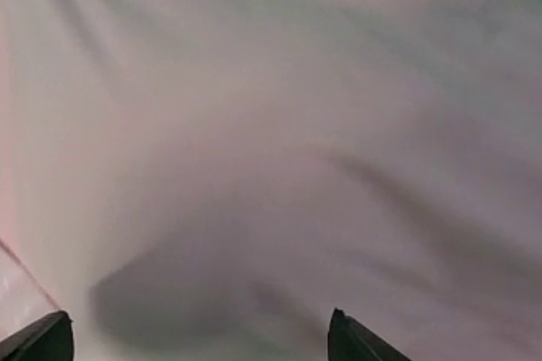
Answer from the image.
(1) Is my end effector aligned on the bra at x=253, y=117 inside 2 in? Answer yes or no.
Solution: Yes.
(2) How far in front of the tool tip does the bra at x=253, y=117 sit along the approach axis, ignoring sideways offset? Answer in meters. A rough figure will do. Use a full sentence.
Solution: Only counting the approach direction, the bra at x=253, y=117 is forward of the fingertip plane by 0.05 m.
